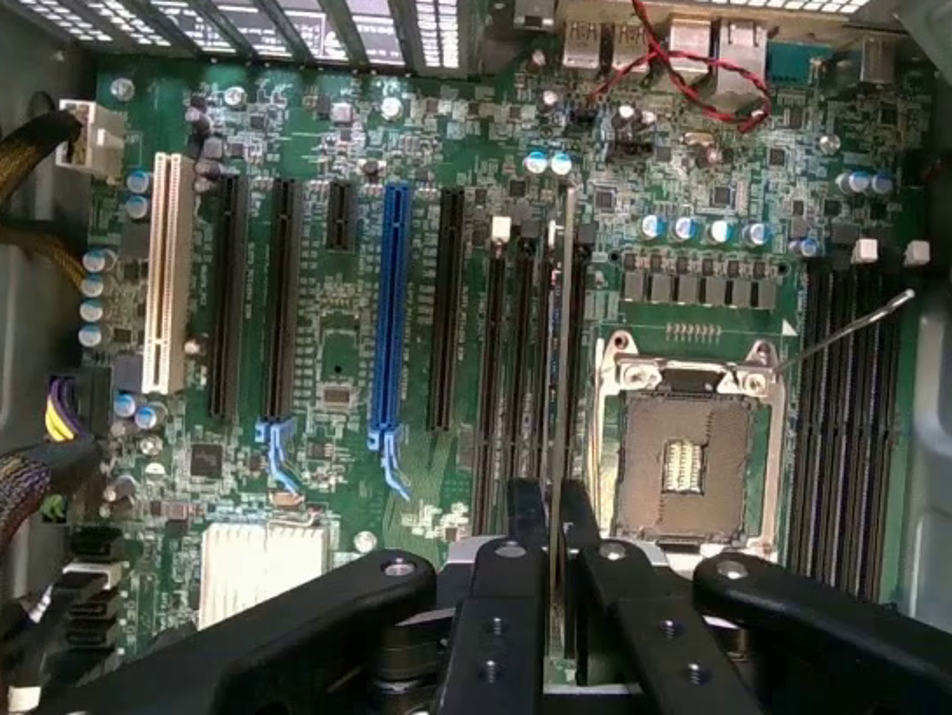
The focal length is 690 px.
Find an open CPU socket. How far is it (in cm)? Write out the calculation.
Location: (685, 444)
Endpoints: (587, 445), (779, 459)
Span in the image = sqrt((779 - 587)**2 + (459 - 445)**2) = 193 px
Real span ~ 7.6 cm
Depth = focal length * real span / span in the image = 690 * 7.6 / 193 = 27.2 cm
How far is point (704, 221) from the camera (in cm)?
26.6
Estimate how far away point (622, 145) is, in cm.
25.5
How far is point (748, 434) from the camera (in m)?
0.267
